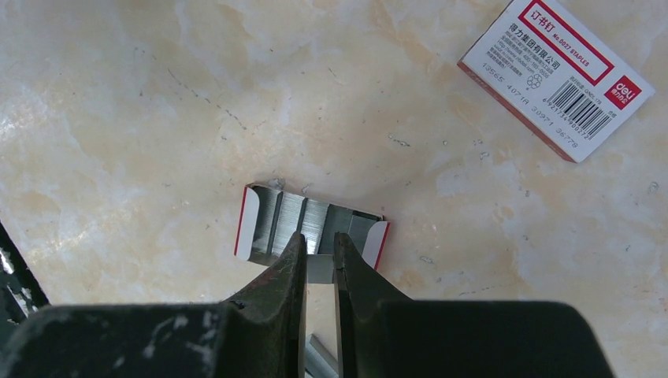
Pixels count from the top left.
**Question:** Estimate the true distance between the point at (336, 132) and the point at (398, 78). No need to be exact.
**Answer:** 4 centimeters

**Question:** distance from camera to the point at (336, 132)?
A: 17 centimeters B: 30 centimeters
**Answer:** A: 17 centimeters

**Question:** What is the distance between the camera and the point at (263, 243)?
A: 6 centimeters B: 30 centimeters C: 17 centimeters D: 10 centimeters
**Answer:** C: 17 centimeters

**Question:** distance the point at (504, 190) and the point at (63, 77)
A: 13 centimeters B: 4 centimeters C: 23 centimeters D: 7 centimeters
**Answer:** C: 23 centimeters

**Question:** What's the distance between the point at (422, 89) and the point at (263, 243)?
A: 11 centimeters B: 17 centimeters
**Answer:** A: 11 centimeters

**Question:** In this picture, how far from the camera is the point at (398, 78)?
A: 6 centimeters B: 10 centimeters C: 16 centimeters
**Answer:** C: 16 centimeters

